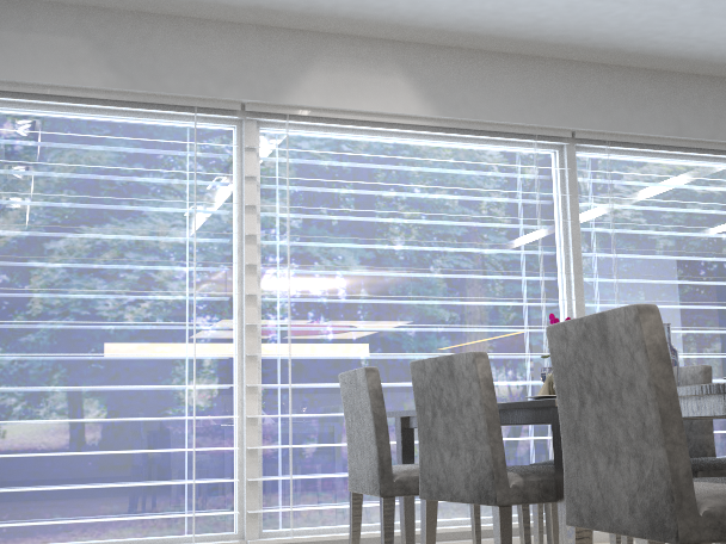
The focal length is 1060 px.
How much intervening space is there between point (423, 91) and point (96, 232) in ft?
5.69

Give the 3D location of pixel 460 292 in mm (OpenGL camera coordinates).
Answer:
(495, -106, -5347)

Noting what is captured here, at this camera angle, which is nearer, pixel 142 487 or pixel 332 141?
pixel 142 487

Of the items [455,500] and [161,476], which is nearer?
[455,500]

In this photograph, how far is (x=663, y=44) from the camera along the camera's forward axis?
5.38m

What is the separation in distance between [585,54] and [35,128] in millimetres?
2785

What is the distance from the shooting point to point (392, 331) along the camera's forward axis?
205 inches

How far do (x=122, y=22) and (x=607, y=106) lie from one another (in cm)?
254

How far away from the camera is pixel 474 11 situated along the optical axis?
4.91 m

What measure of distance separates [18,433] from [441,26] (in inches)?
106

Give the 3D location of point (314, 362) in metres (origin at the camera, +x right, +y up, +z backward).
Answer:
(-0.23, -0.43, -5.05)

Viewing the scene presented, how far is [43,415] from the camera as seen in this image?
15.2 ft

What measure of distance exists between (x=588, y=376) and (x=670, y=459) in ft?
0.89

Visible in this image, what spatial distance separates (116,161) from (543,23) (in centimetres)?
213

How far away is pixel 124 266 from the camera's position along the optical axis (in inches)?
190

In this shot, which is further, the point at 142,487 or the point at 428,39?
the point at 428,39

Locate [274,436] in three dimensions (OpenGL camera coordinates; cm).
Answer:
(-41, -76, -493)

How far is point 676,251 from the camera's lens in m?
5.67

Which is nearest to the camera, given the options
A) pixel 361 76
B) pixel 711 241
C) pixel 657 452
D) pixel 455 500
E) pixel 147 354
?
pixel 657 452

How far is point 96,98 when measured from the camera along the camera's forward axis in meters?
4.81

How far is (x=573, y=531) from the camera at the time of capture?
1979 millimetres

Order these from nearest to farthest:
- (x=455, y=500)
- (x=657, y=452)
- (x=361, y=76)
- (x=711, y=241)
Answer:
(x=657, y=452) < (x=455, y=500) < (x=361, y=76) < (x=711, y=241)

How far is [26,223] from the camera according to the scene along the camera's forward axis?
4.71m
